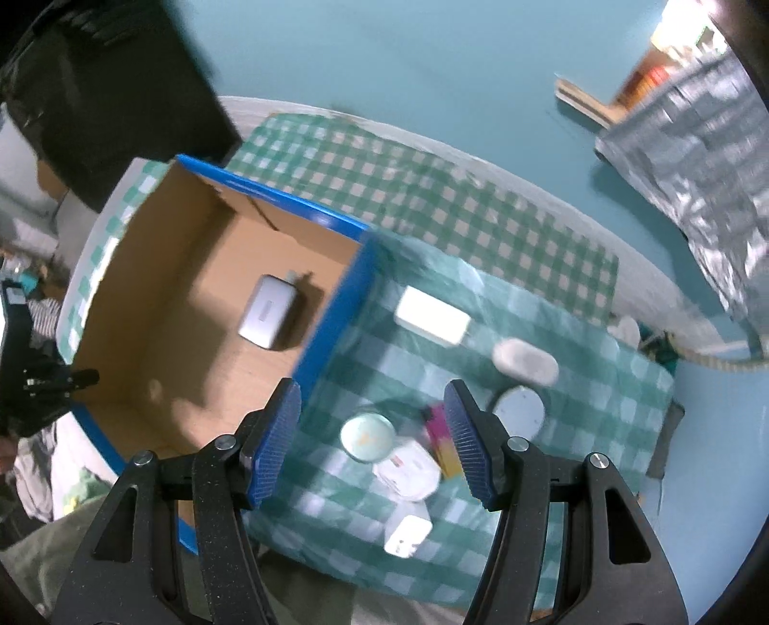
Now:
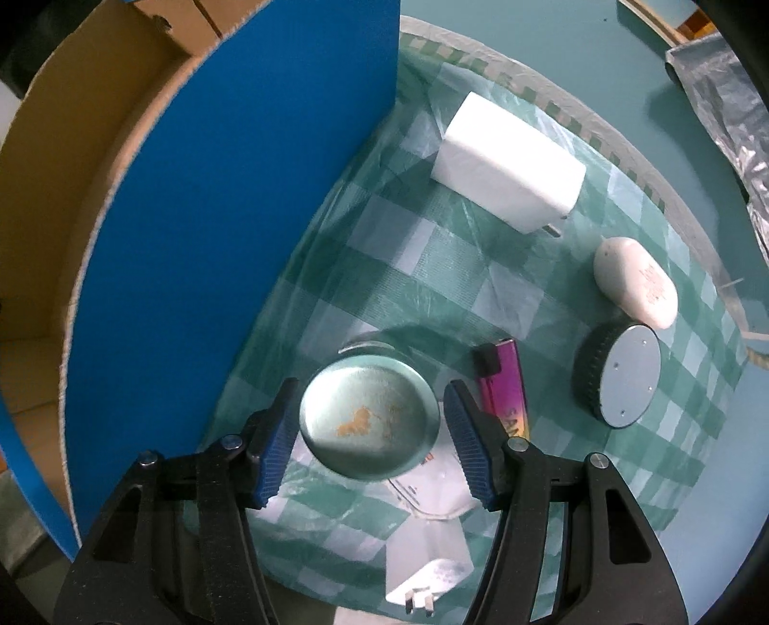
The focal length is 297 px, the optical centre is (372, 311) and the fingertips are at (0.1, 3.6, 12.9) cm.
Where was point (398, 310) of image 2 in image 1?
[381, 392]
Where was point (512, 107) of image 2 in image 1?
[443, 265]
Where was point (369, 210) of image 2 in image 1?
[364, 341]
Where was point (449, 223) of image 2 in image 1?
[405, 346]
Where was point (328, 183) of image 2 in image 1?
[341, 327]
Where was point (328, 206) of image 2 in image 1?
[344, 339]
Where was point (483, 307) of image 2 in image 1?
[425, 388]
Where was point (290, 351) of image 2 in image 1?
[327, 414]
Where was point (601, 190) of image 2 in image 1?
[501, 308]
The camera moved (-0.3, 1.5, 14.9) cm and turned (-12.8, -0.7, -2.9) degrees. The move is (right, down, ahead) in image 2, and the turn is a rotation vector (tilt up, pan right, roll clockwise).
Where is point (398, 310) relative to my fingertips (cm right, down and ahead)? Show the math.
Same point in image 1: (381, 392)
Lens distortion: small
With the camera's turn undone = (381, 392) rotated by (12.8, 0.7, 2.9) degrees = (382, 324)
Disparity in x = 382 - 398 = -16 px
Pixels from centre = 382 - 372 = 10 px
Depth = (focal length * move right - pixels from centre * move ahead) / disparity = (297 * (-0.3) - 10 * 14.9) / (-16) = (-89.1 - 149) / (-16) = -238.1 / (-16) = 14.9 cm
Right of the camera = (x - centre x) * depth / focal length = (398 - 372) * 14.9 / 297 = 1.3 cm
Down from the camera = (y - centre y) * depth / focal length = (310 - 311) * 14.9 / 297 = -0.1 cm
From the fingertips = (right, down, depth) - fingertips = (1.3, -0.1, 14.9) - (0.1, 3.6, 12.9) = (1.2, -3.7, 2.0) cm
Between the fingers? no
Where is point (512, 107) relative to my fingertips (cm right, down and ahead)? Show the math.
Same point in image 1: (443, 265)
Lens distortion: too large to triangulate
Depth ≈ 13.5 cm
Right of the camera ≈ 8.6 cm
Down from the camera ≈ -12.4 cm
From the fingertips = (right, down, depth) - fingertips = (8.6, -12.4, 13.5) - (0.1, 3.6, 12.9) = (8.5, -16.0, 0.6) cm
Between the fingers? no
